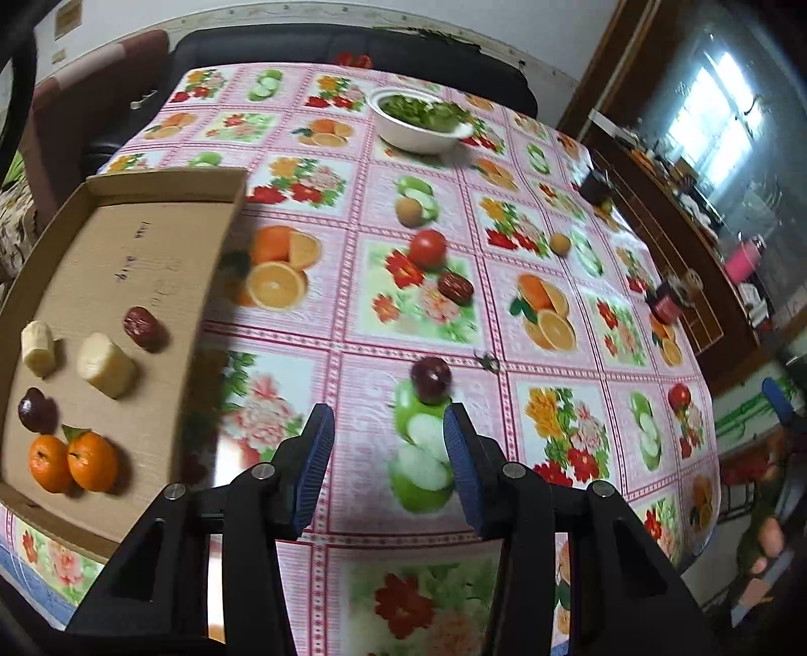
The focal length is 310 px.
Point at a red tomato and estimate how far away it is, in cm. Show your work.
Position in the image: (427, 248)
Edges: (428, 229), (428, 270)
Span in the image = 270 - 229 = 41 px
Physical span ~ 3.4 cm
Depth = focal length * physical span / span in the image = 310 * 3.4 / 41 = 25.7 cm
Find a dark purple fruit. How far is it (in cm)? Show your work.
Position in the image: (430, 377)
Edges: (425, 356), (439, 404)
Span in the image = sqrt((439 - 425)**2 + (404 - 356)**2) = 50 px
Physical span ~ 3.2 cm
Depth = focal length * physical span / span in the image = 310 * 3.2 / 50 = 19.8 cm
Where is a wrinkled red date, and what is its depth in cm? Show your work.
Position in the image: (455, 288)
Edges: (439, 277), (473, 299)
Span in the image = sqrt((473 - 439)**2 + (299 - 277)**2) = 40 px
Physical span ~ 3.2 cm
Depth = focal length * physical span / span in the image = 310 * 3.2 / 40 = 24.8 cm
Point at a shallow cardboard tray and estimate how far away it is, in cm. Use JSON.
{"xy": [167, 237], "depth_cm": 20.9}
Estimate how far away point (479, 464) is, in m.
0.081
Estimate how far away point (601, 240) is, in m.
0.382
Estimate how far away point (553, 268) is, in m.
0.312
